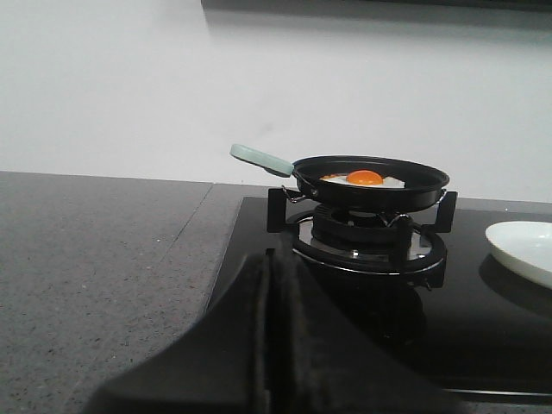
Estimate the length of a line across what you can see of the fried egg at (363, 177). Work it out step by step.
Real size ≈ 8.5 cm
Edges: (326, 175), (401, 180)
Apparent size = √((401 − 326)² + (180 − 175)²) = 75 px
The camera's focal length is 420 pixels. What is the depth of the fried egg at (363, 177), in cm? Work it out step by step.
Distance from the camera = focal length × real size ÷ apparent size = 420 × 8.5 ÷ 75 = 47.6 cm
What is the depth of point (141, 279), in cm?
37.6
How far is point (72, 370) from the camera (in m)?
0.256
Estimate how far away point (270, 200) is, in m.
0.448
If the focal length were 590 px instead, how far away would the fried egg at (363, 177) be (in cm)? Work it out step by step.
Distance from the camera = focal length × real size ÷ apparent size = 590 × 8.5 ÷ 75 = 66.9 cm
